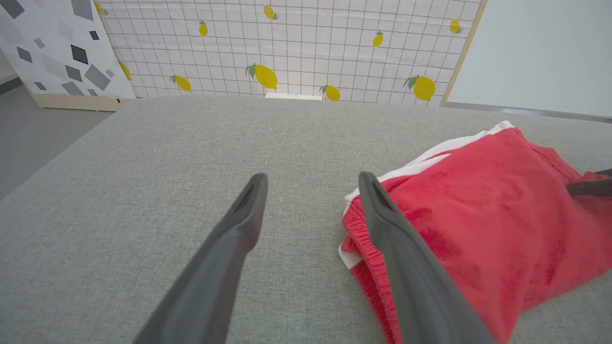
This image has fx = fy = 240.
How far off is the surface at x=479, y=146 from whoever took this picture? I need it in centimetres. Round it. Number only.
25
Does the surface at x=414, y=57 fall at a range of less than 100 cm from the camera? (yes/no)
Yes.
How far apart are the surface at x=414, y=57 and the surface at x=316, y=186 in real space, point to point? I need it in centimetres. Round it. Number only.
75
